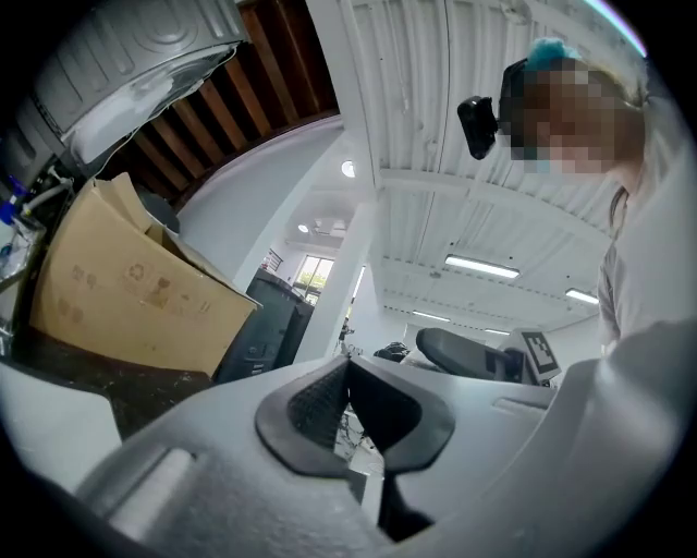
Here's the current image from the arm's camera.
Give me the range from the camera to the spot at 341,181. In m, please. 4.51 meters
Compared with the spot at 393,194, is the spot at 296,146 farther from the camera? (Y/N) N
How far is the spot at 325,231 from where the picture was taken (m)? 7.13 meters
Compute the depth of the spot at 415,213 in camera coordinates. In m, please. 2.13 meters
